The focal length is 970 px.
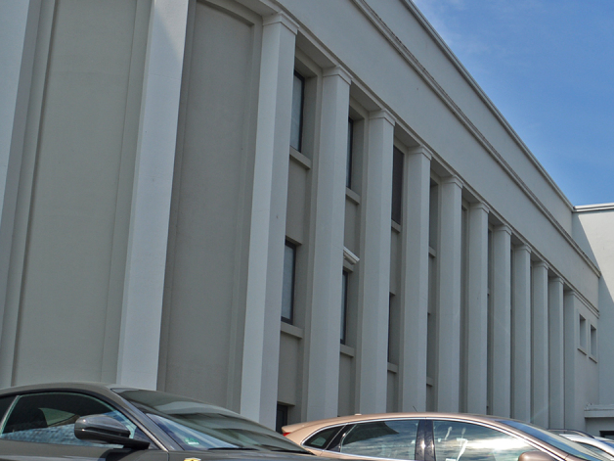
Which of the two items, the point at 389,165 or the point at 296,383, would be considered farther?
the point at 389,165

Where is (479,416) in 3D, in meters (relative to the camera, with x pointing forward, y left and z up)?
(7.54, -1.35, -1.46)

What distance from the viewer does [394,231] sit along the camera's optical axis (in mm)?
22328

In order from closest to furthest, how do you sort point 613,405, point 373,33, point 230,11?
1. point 230,11
2. point 373,33
3. point 613,405

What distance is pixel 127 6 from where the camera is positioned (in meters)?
15.8

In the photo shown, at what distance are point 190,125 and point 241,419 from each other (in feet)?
34.8

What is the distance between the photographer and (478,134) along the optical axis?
88.7 ft

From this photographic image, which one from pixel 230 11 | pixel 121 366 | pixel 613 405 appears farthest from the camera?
pixel 613 405

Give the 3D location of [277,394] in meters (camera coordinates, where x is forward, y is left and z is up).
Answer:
(16.35, 0.50, -2.77)

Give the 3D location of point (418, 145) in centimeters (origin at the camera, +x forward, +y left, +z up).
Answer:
(2301, -264, 200)

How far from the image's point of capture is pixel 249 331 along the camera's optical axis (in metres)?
15.5

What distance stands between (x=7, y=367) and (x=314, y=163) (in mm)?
7033

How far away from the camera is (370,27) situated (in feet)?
67.7

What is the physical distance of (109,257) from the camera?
48.2ft

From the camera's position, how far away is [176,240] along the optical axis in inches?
598

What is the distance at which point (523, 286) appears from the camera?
3172cm

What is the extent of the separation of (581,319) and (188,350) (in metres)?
29.1

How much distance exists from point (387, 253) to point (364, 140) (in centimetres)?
252

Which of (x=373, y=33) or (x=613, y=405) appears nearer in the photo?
(x=373, y=33)

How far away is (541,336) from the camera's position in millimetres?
33694

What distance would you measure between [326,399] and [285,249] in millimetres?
2818

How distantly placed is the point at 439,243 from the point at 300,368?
8227 mm

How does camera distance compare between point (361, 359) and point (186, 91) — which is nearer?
point (186, 91)
